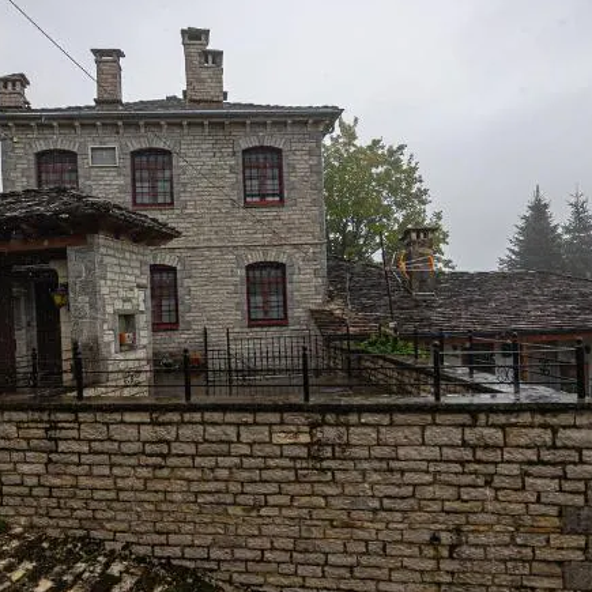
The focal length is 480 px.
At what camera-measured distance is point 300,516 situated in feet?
17.6

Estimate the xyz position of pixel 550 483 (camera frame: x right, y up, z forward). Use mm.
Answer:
(2629, -1954, 5067)

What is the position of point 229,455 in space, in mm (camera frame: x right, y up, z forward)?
(-788, -1867, 5457)

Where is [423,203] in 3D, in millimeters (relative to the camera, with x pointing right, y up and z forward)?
(5838, 4249, 22618)

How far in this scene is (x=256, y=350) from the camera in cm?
1338

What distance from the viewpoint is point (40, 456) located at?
5.68m

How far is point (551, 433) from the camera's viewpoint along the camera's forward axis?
507cm

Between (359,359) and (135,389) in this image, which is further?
(359,359)

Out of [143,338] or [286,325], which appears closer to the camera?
[143,338]

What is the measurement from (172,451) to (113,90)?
40.5 feet

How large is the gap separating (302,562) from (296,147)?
11.3 meters

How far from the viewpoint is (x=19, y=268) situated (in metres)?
9.21

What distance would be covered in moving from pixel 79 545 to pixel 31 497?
87 cm

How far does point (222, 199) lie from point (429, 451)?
10204 millimetres

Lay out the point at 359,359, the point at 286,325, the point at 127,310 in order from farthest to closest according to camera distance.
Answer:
the point at 286,325 → the point at 359,359 → the point at 127,310

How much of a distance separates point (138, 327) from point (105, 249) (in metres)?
1.63

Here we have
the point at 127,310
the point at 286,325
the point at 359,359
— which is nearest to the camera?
the point at 127,310

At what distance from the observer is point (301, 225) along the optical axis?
45.8 feet

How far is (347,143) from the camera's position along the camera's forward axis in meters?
22.1

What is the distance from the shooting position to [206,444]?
216 inches

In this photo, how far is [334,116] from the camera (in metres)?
13.9

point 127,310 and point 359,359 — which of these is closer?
point 127,310

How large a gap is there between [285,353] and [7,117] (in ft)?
32.6
